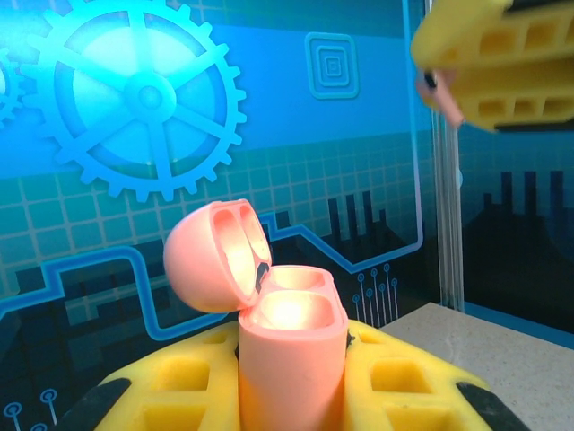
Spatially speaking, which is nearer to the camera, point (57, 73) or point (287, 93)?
point (57, 73)

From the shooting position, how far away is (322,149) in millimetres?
639

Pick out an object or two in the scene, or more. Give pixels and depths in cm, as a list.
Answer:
- open charging case [291, 350]: 6.1 cm

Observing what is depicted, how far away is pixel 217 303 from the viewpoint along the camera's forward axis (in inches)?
2.86

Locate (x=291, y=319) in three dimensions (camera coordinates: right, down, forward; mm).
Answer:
(1, 22, 75)

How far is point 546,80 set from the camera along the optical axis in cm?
13.2

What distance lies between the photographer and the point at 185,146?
1.686 feet

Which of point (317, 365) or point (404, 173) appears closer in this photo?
point (317, 365)

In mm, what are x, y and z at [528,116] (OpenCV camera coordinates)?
(101, -41, 144)

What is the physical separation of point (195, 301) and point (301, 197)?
0.553 meters

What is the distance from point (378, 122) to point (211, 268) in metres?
0.690

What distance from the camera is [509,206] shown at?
0.701m

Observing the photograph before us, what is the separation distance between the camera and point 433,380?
0.064 m

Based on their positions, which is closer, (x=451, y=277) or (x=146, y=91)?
(x=146, y=91)

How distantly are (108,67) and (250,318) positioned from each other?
496 mm

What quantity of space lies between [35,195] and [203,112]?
0.804 feet

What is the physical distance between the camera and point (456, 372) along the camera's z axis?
6.6 centimetres

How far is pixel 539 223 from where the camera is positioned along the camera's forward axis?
66.0 cm
